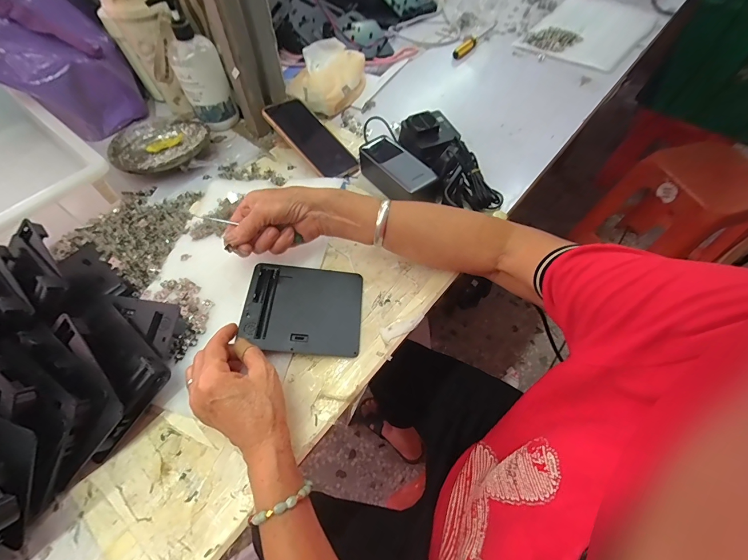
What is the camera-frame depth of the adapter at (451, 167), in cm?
50.9
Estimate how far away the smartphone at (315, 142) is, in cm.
53.9
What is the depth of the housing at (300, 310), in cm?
40.0
